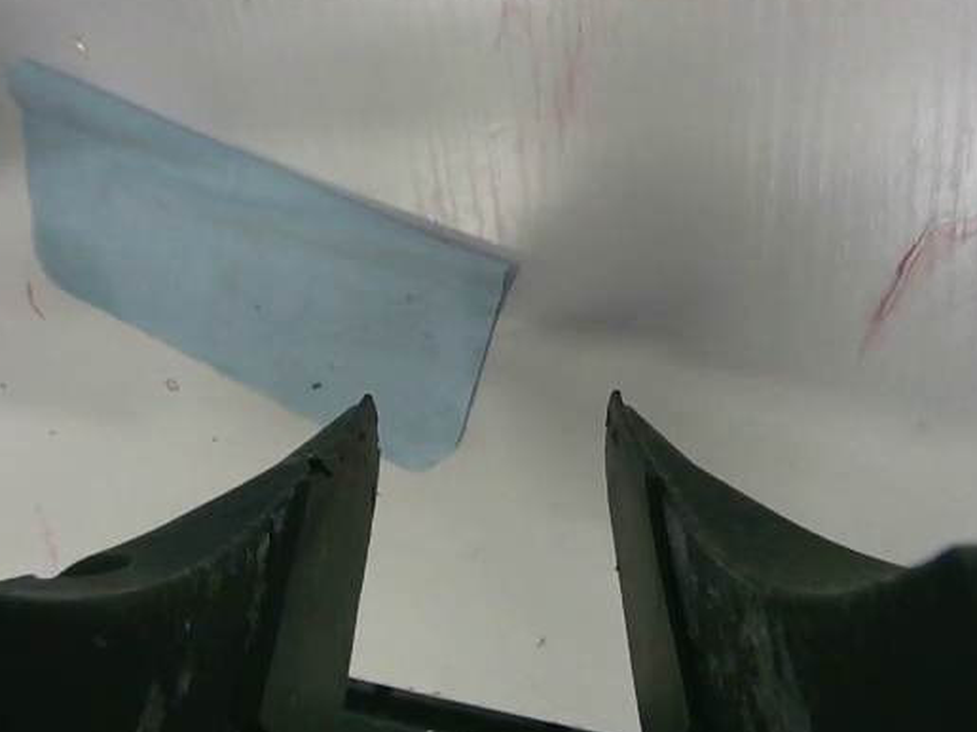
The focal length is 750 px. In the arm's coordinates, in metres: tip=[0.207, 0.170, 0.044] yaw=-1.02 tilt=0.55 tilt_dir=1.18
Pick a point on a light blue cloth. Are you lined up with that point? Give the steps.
Light blue cloth: at (323, 302)
Going straight down, the gripper lands at: (540, 354)
Offset right in the picture ≈ -0.057 m
Offset up in the picture ≈ 0.006 m
Picture right, in the arm's axes = (cos(yaw), sin(yaw)) = (cos(-1.02), sin(-1.02)) = (0.523, -0.852)
Picture up, in the arm's axes = (-sin(yaw), cos(yaw)) = (0.852, 0.523)
Move = offset right × picture right + offset up × picture up = -0.057 × (0.523, -0.852) + 0.006 × (0.852, 0.523) = (-0.025, 0.052) m
New position = tip + move = (0.207, 0.170) + (-0.025, 0.052) = (0.182, 0.222) m
Distance to move = √((-0.025)² + 0.052²) = 0.058 m
Lined up (within 0.02 m)? 0.058 ≥ 0.02, so no
